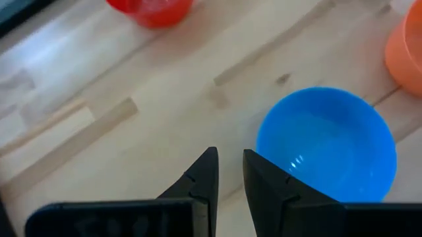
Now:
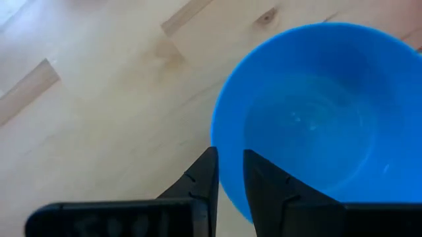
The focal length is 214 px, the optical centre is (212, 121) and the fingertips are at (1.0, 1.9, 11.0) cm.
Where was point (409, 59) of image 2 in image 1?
[372, 113]
